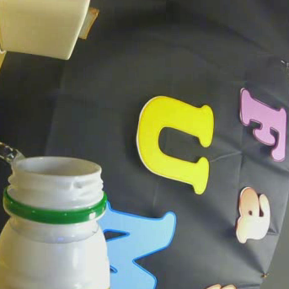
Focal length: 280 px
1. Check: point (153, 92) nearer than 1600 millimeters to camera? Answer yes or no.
yes
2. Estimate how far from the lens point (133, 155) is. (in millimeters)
864 millimeters, roughly.
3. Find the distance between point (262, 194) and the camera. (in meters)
The camera is 1.139 meters from point (262, 194).
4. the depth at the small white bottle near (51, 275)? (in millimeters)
Somewhere near 82 millimeters.
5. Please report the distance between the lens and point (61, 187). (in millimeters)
Approximately 87 millimeters.
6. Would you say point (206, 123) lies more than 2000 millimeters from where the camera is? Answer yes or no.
no
